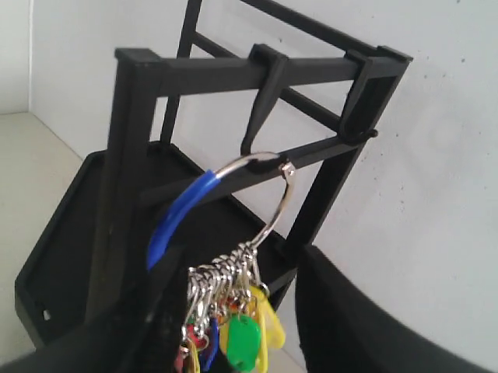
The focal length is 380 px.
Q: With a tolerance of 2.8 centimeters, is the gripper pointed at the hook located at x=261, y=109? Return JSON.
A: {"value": false}
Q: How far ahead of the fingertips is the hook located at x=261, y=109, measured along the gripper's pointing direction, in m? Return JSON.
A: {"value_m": 0.064}
